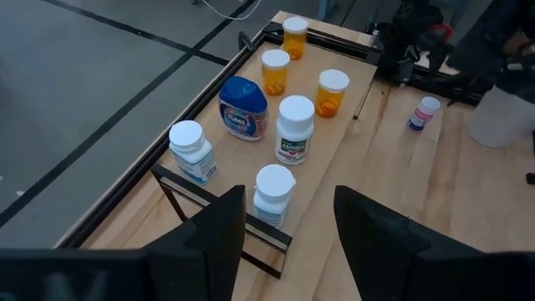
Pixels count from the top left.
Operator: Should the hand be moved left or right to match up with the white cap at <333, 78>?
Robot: Right.
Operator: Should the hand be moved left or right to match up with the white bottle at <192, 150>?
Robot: Left.
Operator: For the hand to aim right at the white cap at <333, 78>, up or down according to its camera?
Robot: Up.
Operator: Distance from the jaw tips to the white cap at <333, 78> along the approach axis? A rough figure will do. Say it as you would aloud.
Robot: Thirty-two centimetres.
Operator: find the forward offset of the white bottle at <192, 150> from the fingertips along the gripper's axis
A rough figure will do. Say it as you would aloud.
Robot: Twenty centimetres.
